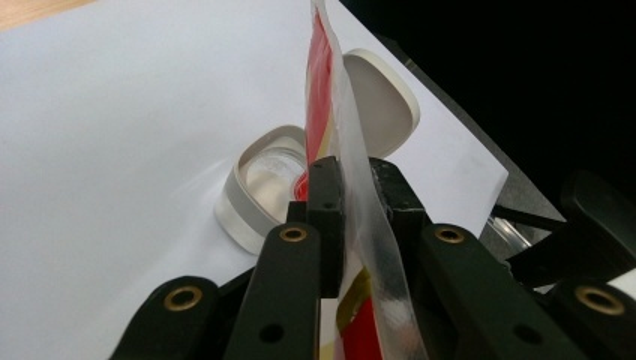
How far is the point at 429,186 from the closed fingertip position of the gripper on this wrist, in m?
0.341

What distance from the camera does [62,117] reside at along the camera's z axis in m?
0.283

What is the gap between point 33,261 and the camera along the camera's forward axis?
240 millimetres

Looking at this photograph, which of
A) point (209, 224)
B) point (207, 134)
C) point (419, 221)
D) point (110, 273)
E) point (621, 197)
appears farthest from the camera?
point (621, 197)

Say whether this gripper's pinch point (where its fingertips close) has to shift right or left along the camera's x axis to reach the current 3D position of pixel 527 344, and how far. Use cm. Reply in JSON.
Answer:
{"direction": "right", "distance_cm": 2.1}

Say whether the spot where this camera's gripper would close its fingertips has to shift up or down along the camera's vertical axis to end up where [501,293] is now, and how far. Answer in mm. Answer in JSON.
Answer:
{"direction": "down", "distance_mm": 18}

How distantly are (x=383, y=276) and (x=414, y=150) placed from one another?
382 millimetres

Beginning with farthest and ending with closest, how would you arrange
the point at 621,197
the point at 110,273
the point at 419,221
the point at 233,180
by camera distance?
the point at 621,197 → the point at 110,273 → the point at 233,180 → the point at 419,221

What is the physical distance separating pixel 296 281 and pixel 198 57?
0.360m

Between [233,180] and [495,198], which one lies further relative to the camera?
[495,198]

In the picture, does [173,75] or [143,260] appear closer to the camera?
[143,260]

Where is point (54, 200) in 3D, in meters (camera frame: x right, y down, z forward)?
(-0.212, 0.016, 0.259)

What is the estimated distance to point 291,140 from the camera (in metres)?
0.262

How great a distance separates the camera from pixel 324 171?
4.25 inches

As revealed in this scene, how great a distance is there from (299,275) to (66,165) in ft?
0.970

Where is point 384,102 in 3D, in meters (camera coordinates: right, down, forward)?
(0.043, -0.050, 0.212)

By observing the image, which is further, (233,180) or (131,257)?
(131,257)

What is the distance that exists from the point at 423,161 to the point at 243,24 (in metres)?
0.289

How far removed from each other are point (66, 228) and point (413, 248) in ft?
0.929

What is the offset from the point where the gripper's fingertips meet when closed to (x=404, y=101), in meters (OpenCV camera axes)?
(0.043, -0.051, 0.090)

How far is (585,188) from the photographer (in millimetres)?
408

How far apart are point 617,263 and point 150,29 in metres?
0.608

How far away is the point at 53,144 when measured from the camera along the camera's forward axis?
27.3 centimetres

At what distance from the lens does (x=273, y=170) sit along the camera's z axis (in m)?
0.312

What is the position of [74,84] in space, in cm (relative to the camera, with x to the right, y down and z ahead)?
(-22.5, -8.8, 29.7)

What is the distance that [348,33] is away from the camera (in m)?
0.469

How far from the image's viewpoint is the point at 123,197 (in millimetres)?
280
